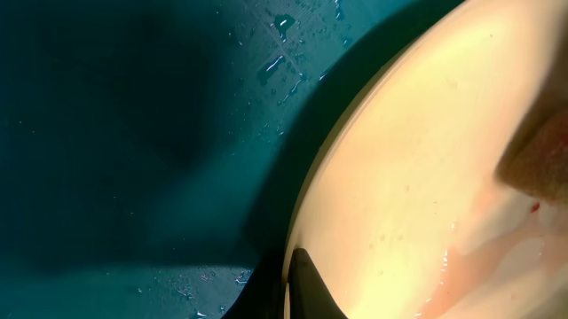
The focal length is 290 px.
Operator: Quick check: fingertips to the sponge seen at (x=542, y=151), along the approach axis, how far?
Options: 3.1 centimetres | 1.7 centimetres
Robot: 3.1 centimetres
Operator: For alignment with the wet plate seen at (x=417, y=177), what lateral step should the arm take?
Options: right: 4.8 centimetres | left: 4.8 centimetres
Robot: right: 4.8 centimetres
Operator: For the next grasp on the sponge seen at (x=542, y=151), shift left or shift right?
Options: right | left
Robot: right
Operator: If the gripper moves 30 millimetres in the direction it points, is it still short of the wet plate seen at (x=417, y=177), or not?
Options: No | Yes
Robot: No
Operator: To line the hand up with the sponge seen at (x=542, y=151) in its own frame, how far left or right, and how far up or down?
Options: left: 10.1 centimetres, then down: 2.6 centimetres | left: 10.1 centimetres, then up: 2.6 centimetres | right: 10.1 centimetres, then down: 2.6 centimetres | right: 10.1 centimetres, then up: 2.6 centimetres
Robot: right: 10.1 centimetres, then up: 2.6 centimetres
